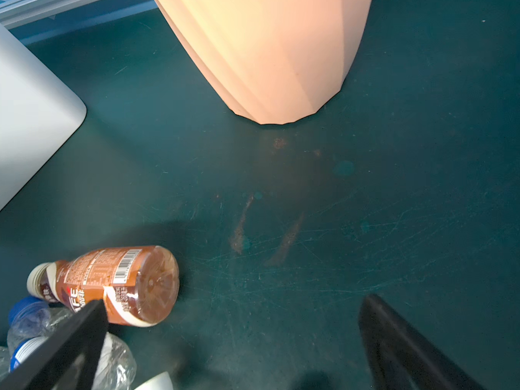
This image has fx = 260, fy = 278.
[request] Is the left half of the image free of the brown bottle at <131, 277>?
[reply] No.
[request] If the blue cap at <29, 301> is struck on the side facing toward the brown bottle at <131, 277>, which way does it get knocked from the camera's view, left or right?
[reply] Left.
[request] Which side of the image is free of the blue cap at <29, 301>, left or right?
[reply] Right.
